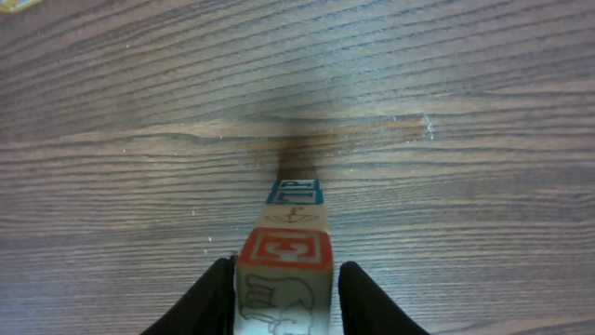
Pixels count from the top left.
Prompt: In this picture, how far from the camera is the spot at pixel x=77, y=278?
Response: About 9.1 inches

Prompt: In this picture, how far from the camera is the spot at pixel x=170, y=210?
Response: About 8.5 inches

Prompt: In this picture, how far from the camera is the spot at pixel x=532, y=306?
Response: About 8.4 inches

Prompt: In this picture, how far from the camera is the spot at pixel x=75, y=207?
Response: About 8.7 inches

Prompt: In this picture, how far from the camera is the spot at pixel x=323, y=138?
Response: About 7.9 inches

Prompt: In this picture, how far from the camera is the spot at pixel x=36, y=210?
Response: About 8.8 inches

